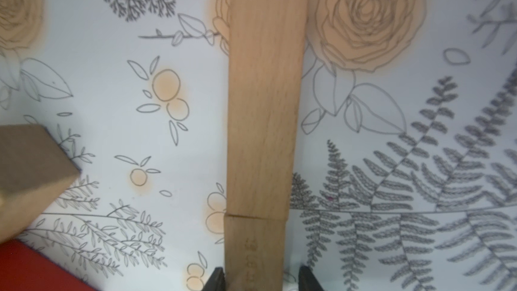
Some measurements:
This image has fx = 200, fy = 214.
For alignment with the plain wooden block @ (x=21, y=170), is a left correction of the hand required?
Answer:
Yes
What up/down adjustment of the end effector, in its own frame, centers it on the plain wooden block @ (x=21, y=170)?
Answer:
4.9 cm up
